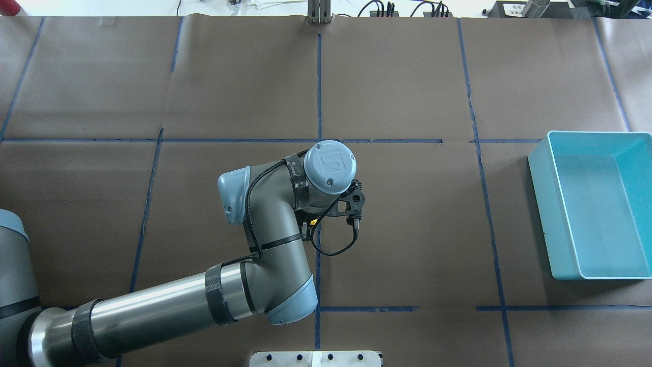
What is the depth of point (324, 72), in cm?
97.4
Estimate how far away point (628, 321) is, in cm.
75.9
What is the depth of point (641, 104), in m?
0.941
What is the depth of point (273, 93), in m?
0.946
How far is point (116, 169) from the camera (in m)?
0.862
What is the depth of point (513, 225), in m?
0.825
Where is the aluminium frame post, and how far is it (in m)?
(313, 8), 0.987 m
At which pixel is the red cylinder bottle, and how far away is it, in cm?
(7, 7), 114.1 cm
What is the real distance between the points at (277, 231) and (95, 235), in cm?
56.4
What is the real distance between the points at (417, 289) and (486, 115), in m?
0.490
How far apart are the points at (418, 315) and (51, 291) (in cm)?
78.8
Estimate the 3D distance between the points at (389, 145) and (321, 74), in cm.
27.7
